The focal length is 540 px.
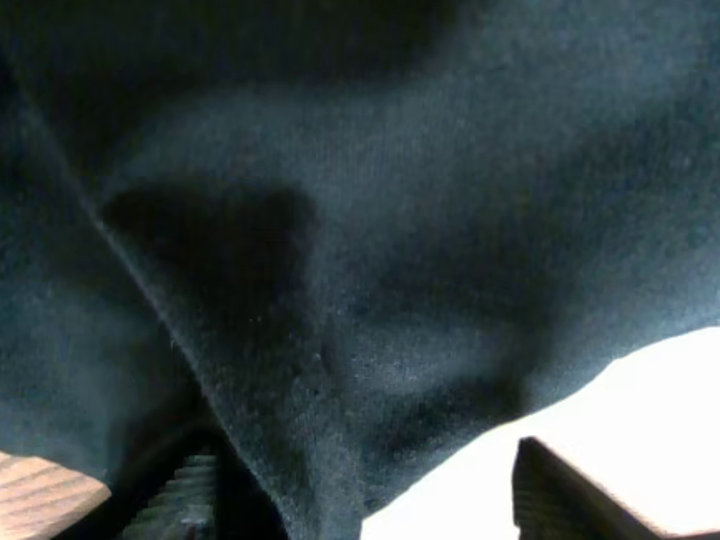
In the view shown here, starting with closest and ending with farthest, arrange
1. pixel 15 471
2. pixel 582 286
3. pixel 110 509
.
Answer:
1. pixel 110 509
2. pixel 582 286
3. pixel 15 471

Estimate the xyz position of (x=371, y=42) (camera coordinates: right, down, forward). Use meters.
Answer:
(0.001, -0.028, 0.065)

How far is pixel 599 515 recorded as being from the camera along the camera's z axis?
64 millimetres

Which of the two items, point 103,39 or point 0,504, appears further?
point 0,504

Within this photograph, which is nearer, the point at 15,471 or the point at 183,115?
the point at 183,115

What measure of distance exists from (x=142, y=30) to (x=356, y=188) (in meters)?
0.035

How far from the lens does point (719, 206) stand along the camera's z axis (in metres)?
0.083

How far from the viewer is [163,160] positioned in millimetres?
75

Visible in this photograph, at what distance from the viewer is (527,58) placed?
2.73 inches

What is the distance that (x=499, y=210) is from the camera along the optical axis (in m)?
0.086

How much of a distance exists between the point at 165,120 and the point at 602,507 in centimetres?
7.4

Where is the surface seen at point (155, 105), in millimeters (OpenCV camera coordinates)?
(-26, -21, 70)

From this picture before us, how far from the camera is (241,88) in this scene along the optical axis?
0.225 feet

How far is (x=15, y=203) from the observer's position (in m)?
0.083

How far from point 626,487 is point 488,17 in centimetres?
20.2

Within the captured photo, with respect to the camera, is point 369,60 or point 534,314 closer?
point 369,60

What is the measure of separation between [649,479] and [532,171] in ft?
0.569

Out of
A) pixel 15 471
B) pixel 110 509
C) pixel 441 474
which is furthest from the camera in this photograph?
pixel 441 474

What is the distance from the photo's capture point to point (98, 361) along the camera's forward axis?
108mm

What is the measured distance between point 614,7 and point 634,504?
0.219m

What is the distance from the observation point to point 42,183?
3.18 inches

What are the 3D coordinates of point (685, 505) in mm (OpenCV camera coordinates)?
(141, 102, 229)

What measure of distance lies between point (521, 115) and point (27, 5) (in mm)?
63
